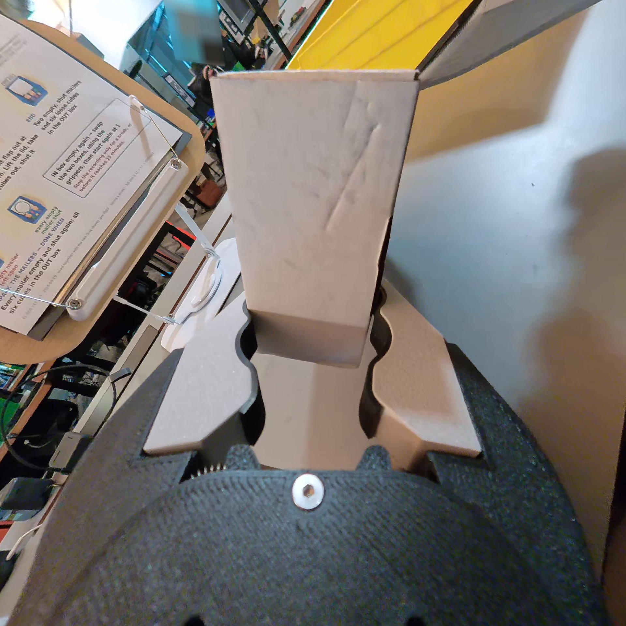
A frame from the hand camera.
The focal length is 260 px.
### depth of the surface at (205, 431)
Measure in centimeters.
around 6.4 centimeters

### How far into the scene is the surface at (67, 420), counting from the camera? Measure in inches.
around 66.2 inches

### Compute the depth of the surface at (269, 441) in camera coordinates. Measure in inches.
around 8.0 inches

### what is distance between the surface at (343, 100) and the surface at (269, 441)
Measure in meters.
around 0.209 meters

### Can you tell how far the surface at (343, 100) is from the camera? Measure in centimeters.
around 6.5 centimeters

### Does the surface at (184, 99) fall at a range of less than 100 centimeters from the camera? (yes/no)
no

